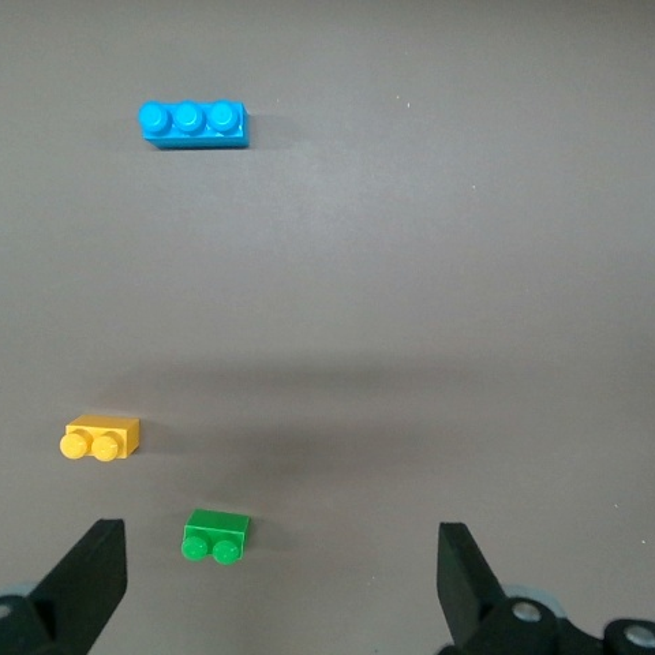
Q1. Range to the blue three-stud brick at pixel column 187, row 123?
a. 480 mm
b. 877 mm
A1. a

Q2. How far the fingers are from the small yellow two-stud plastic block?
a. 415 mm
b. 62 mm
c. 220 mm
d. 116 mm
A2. a

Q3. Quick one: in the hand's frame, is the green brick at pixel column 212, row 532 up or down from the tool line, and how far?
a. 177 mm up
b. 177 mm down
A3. b

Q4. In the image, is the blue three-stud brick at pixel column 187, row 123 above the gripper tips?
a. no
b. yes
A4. b

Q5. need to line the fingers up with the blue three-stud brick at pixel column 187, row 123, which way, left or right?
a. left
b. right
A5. a

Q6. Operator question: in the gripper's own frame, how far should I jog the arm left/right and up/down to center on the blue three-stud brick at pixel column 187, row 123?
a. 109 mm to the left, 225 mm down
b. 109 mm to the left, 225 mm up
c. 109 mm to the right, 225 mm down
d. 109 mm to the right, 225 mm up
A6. b

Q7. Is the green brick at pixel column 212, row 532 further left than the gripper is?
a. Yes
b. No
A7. a

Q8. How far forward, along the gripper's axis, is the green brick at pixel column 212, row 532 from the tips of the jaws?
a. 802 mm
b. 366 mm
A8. b

